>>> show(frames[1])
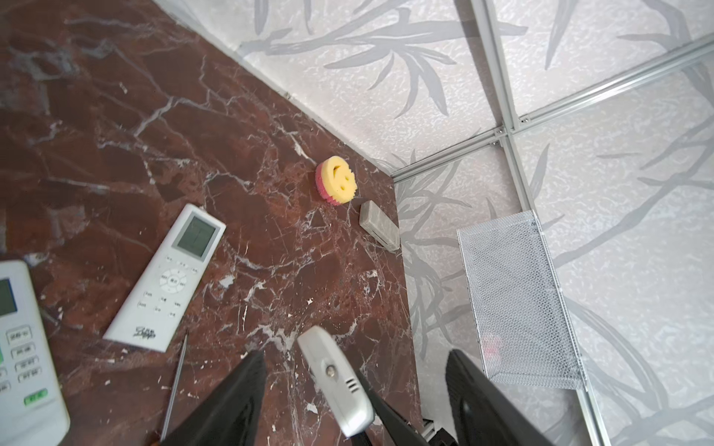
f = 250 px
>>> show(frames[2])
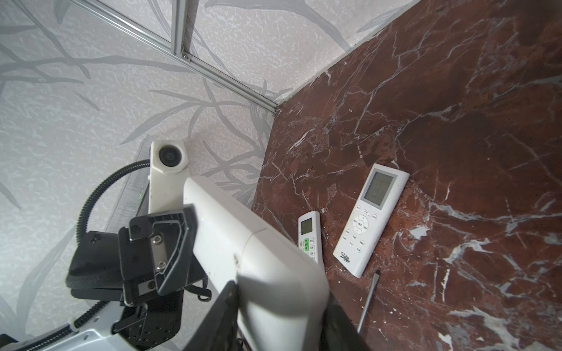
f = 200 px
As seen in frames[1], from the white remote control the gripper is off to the right.
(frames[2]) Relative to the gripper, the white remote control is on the right.
